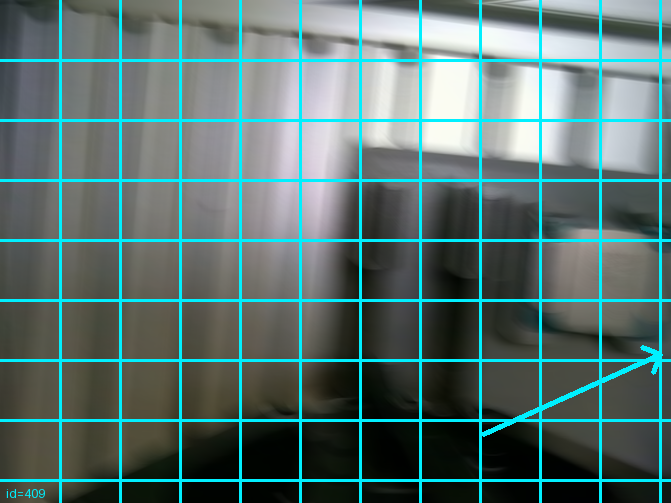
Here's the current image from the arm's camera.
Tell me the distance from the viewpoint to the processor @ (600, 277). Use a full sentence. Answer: Relative to the camera, the processor @ (600, 277) sits at a depth of 0.162 m.
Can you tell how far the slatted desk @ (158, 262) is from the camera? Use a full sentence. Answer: The camera sees the slatted desk @ (158, 262) at a depth of 0.184 m.
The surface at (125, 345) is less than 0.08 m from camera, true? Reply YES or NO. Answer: NO
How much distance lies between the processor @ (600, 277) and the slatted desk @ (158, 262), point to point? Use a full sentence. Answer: The segment joining the processor @ (600, 277) and the slatted desk @ (158, 262) has a length of 0.185 m.
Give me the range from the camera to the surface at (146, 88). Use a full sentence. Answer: From where the picture was taken, the surface at (146, 88) is about 0.179 m away.
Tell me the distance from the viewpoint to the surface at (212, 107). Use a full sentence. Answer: From the viewpoint of this photo, the surface at (212, 107) is 0.182 m away.
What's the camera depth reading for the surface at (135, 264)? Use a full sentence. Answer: Measured from the camera, the surface at (135, 264) is 0.183 m away.
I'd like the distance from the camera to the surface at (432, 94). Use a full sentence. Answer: The camera is separated from the surface at (432, 94) by 0.179 m.
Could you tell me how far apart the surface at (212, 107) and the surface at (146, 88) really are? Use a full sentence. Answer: A straight line from the surface at (212, 107) to the surface at (146, 88) would be 0.029 m long.
